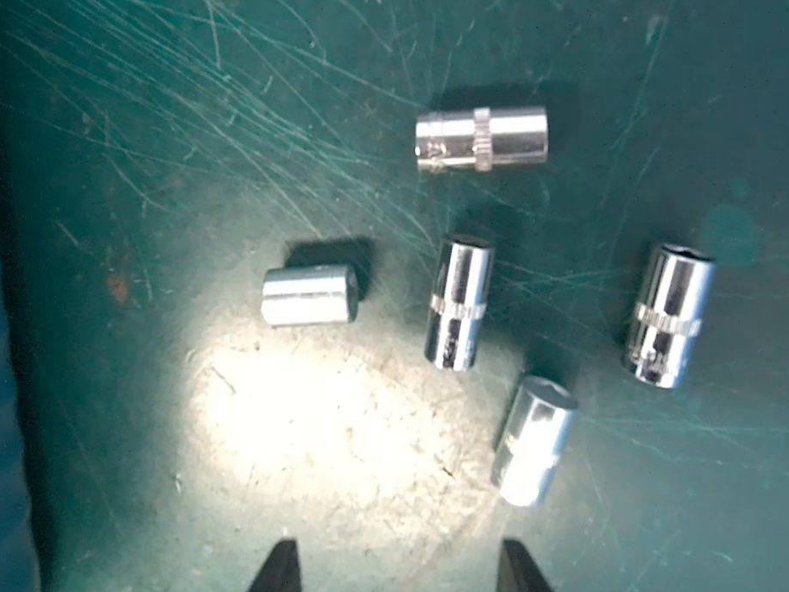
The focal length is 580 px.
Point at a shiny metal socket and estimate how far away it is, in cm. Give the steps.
Location: (670, 305)
Edges: (647, 382), (688, 250)
Span in the image = sqrt((688 - 647)^2 + (382 - 250)^2) = 138 px
Actual span ≈ 2.7 cm
Distance from the camera = focal length * actual span / span in the image = 580 * 2.7 / 138 = 11.3 cm
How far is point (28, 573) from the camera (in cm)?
15.2
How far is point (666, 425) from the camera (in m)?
0.13
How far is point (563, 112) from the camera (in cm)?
12.2
